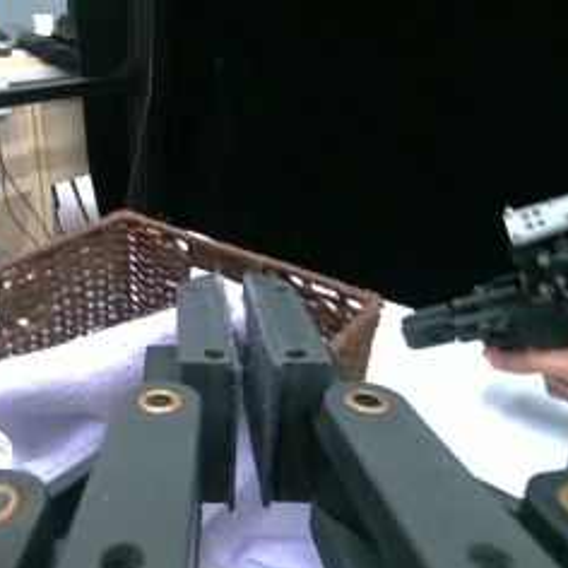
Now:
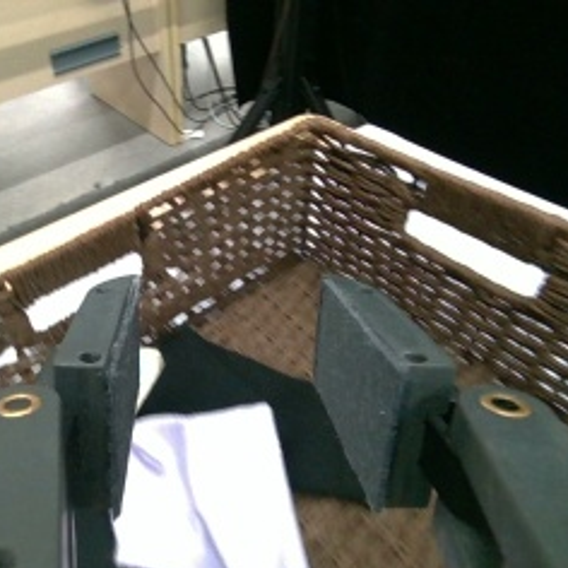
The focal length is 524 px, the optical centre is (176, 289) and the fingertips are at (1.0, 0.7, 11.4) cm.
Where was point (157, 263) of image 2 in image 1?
[9, 314]
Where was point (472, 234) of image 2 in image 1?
[225, 276]
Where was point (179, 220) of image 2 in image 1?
[25, 281]
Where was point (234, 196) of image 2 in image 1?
[67, 265]
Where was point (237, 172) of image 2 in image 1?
[68, 248]
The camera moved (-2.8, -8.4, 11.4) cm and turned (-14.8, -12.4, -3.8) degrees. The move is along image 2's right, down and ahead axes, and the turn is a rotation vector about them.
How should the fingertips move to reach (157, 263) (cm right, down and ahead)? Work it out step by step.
Match in image 1: (9, 314)
Lens distortion: small
Without the rotation = (9, 314) rotated by (14.8, 12.4, 3.8) degrees = (129, 171)
Disparity in y = 171 − 263 = -92 px
Pixels from centre = 171 − 289 = -118 px
Depth = (focal length × move down − pixels from centre × move ahead) ÷ disparity = (524 × (-8.4) − (-118) × 11.4) ÷ (-92) = (-4401.6 − (-1345.2)) ÷ (-92) = -3056.4 ÷ (-92) = 33.2 cm
Right of the camera = (x − centre x) × depth ÷ focal length = (157 − 176) × 33.2 ÷ 524 = -1.2 cm
Down from the camera = (y − centre y) × depth ÷ focal length = (263 − 289) × 33.2 ÷ 524 = -1.6 cm
Offset = (right, down, depth) − fingertips = (-1.2, -1.6, 33.2) − (1.0, 0.7, 11.4) = (-2.2, -2.3, 21.8) cm
Between the fingers? no
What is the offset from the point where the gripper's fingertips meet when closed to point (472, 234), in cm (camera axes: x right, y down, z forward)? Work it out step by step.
Match in image 1: (225, 276)
Lens distortion: small
Without the rotation = (225, 276) rotated by (14.8, 12.4, 3.8) degrees = (354, 140)
Disparity in x = 354 − 472 = -118 px
Pixels from centre = 354 − 176 = 178 px
Depth = (focal length × move right − pixels from centre × move ahead) ÷ disparity = (524 × (-2.8) − 178 × 11.4) ÷ (-118) = (-1467.2 − 2029.2) ÷ (-118) = -3496.4 ÷ (-118) = 29.6 cm
Right of the camera = (x − centre x) × depth ÷ focal length = (472 − 176) × 29.6 ÷ 524 = 16.7 cm
Down from the camera = (y − centre y) × depth ÷ focal length = (234 − 289) × 29.6 ÷ 524 = -3.1 cm
Offset = (right, down, depth) − fingertips = (16.7, -3.1, 29.6) − (1.0, 0.7, 11.4) = (15.7, -3.8, 18.2) cm
Between the fingers? no
